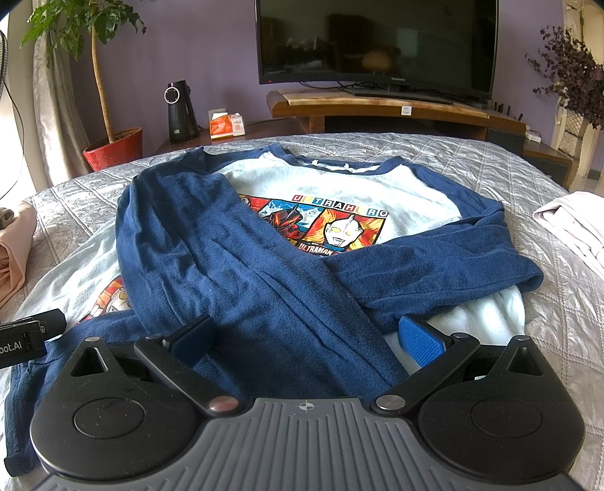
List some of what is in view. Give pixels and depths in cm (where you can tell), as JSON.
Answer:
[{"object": "wooden stand", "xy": [378, 106], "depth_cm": 89.3}, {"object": "pale folded cloth", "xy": [574, 223]}, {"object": "TV", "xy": [378, 42], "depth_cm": 85.0}, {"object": "shirt", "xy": [340, 181], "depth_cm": 24.4}, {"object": "bed", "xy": [491, 162], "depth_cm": 34.1}]

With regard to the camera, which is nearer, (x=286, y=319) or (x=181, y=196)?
(x=286, y=319)

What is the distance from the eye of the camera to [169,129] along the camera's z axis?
1035 millimetres

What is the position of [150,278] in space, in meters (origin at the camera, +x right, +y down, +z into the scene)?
(-0.100, 0.018, 0.138)

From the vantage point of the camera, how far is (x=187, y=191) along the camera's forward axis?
0.714 feet

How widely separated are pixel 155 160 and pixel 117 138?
86.7 cm

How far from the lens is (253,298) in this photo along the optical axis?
12.9cm

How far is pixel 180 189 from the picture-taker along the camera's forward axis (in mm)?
217

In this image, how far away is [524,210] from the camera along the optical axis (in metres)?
0.234

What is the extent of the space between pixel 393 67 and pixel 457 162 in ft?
3.171

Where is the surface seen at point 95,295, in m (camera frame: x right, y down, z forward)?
(-0.160, 0.035, 0.139)

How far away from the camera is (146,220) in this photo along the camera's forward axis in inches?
6.97

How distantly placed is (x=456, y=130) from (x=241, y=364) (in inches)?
58.65

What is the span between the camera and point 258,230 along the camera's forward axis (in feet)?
0.576

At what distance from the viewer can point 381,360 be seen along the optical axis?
104 mm

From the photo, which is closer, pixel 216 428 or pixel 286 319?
pixel 216 428

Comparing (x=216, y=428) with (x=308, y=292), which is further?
(x=308, y=292)

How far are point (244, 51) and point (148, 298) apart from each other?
1.593 m
